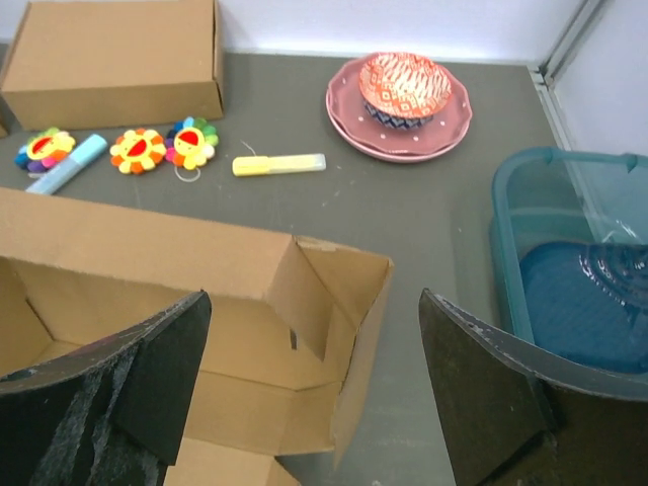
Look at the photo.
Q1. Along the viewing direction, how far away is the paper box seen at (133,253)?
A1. ~24.6 centimeters

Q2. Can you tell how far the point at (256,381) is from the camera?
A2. ~38.5 centimeters

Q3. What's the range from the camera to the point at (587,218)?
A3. ~50.6 centimeters

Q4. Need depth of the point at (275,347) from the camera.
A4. ~34.8 centimeters

